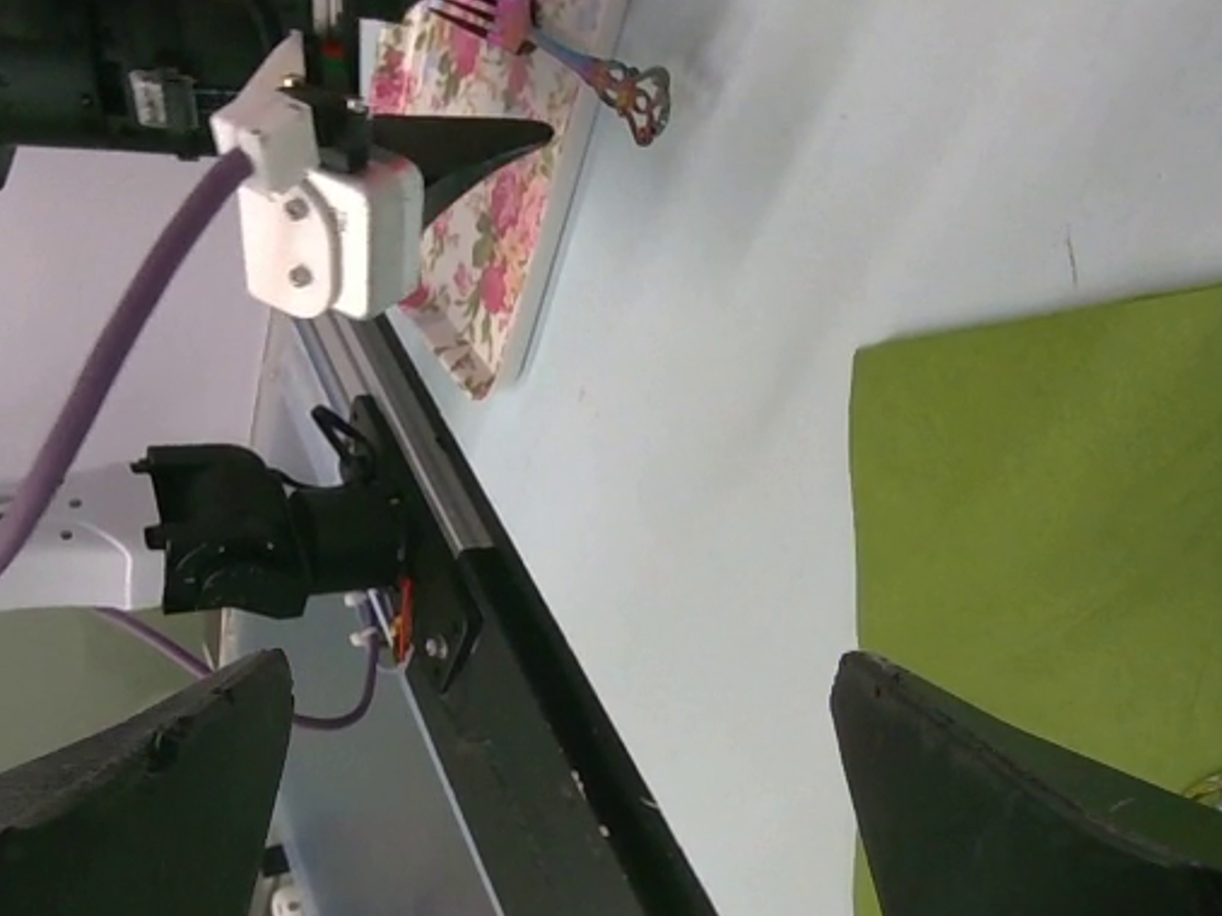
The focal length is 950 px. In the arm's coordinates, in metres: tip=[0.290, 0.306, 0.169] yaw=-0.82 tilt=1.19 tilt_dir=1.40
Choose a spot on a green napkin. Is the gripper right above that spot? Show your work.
Green napkin: at (1093, 488)
Going straight down, the gripper lands at: (1080, 600)
Offset right in the picture: about 0.003 m
Offset up in the picture: about 0.028 m
Picture right, in the arm's axes = (cos(yaw), sin(yaw)) = (cos(-0.82), sin(-0.82)) = (0.682, -0.731)
Picture up, in the arm's axes = (-sin(yaw), cos(yaw)) = (0.731, 0.682)
Move = offset right * picture right + offset up * picture up = 0.003 * (0.682, -0.731) + 0.028 * (0.731, 0.682) = (0.023, 0.017) m
Target = tip + move = (0.290, 0.306) + (0.023, 0.017) = (0.313, 0.323) m
Distance to move = sqrt(0.023^2 + 0.017^2) = 0.029 m
Lined up (within 0.02 m)? 0.029 >= 0.02, so no
